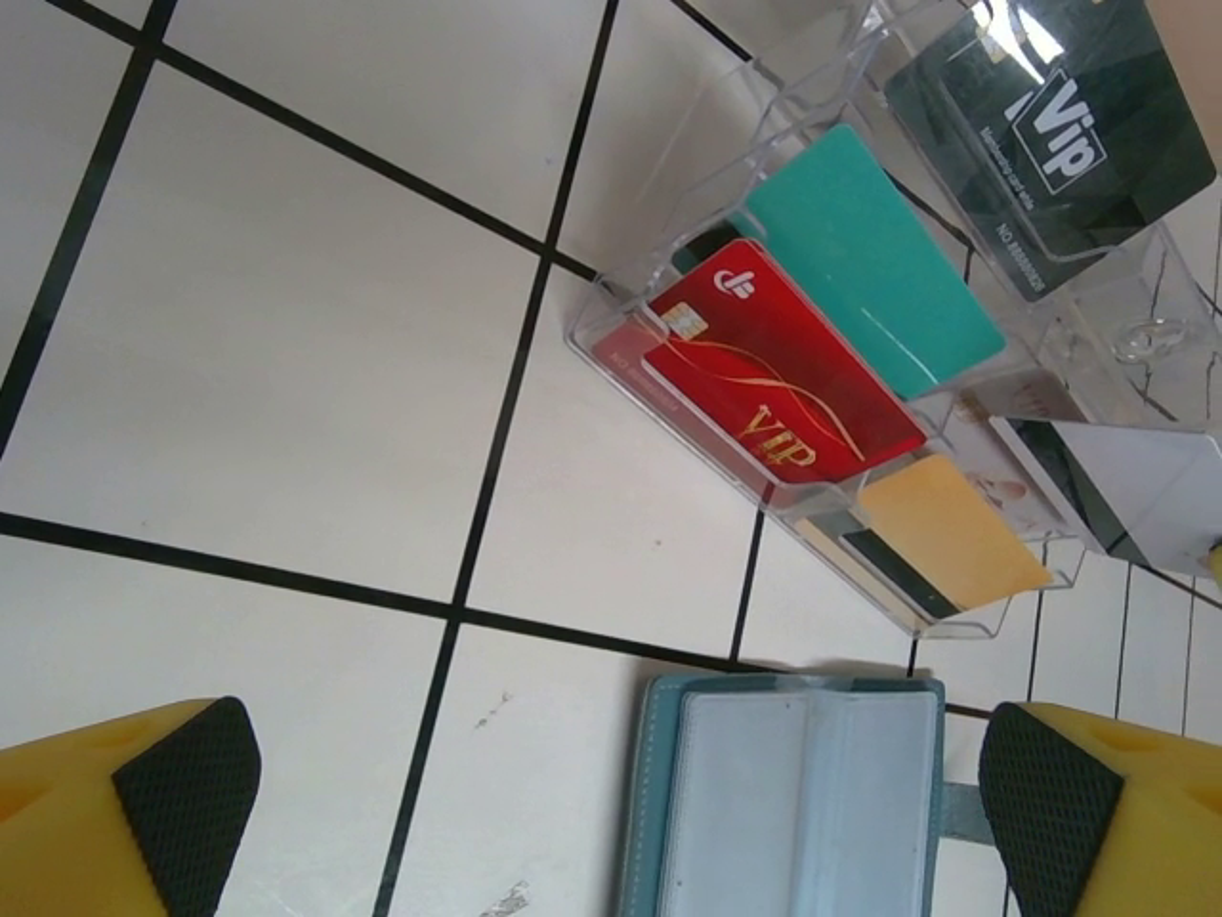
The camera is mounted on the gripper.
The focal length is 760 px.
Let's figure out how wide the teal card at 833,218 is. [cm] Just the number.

3.2

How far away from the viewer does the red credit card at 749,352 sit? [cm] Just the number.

20.6

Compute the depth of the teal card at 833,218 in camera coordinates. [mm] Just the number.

187

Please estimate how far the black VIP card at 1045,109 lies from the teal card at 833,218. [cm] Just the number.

6.1

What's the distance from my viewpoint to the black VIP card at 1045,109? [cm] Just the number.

18.8

